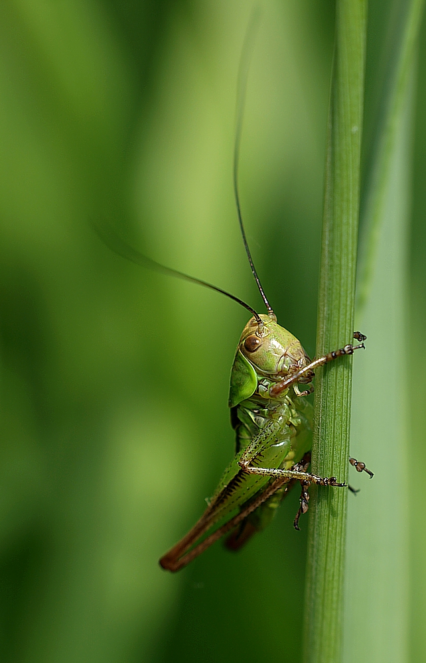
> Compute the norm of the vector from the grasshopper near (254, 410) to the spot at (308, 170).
1.9 centimetres
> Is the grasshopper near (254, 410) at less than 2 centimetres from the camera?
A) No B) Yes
A) No
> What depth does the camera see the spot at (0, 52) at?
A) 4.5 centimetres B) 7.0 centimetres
A) 4.5 centimetres
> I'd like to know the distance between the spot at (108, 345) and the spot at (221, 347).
0.8 centimetres
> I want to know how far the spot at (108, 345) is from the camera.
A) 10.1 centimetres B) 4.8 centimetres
B) 4.8 centimetres
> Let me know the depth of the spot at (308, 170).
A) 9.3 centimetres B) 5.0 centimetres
B) 5.0 centimetres
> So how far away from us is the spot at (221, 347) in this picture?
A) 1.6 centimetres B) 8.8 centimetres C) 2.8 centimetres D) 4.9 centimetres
D) 4.9 centimetres
